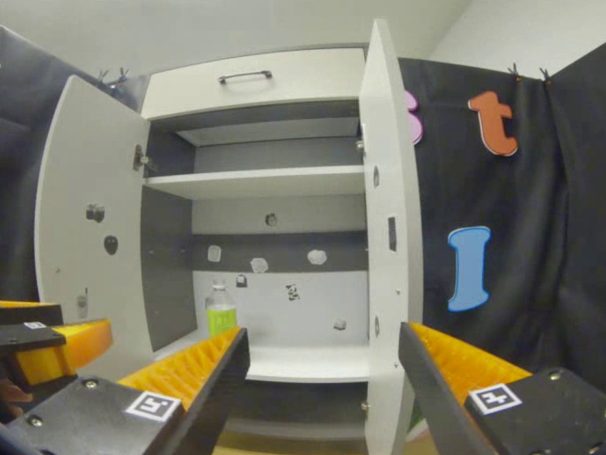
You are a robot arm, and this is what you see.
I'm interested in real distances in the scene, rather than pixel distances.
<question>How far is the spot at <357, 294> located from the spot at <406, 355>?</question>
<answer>64.5cm.</answer>
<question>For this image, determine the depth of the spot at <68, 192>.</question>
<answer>33.1cm.</answer>
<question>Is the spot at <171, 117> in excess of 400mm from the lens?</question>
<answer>Yes.</answer>
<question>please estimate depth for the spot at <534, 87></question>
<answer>79.5cm.</answer>
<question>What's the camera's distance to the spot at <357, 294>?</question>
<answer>75.7cm.</answer>
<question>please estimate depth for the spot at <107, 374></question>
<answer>37.0cm.</answer>
